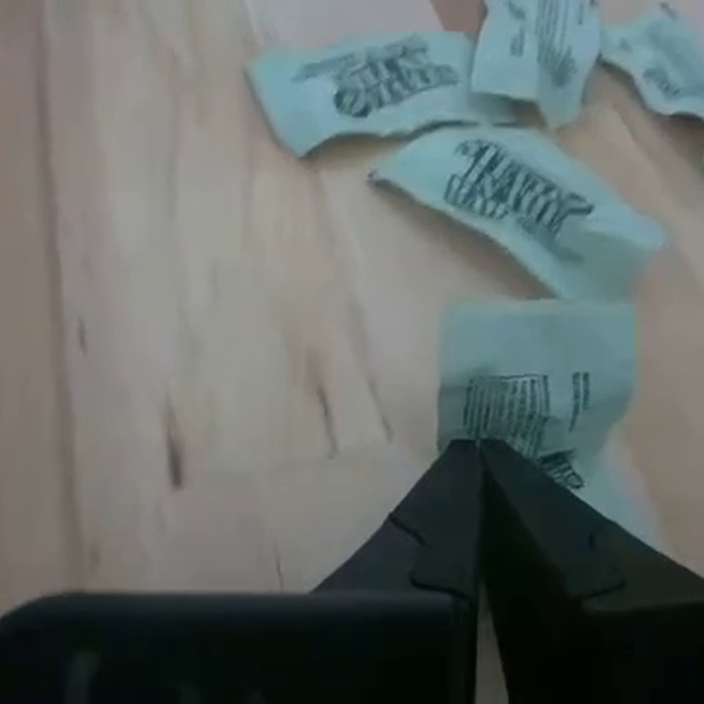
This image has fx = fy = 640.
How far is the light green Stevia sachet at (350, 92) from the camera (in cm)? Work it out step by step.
True span ≈ 5.2 cm
Edge pixels: (262, 107), (468, 73)
Apparent span = √((468 - 262)² + (107 - 73)²) = 209 px
Depth = focal length × true span / apparent span = 640 × 5.2 / 209 = 15.9 cm
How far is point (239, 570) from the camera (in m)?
0.101
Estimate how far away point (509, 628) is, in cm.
8.4
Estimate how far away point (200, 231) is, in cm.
12.8
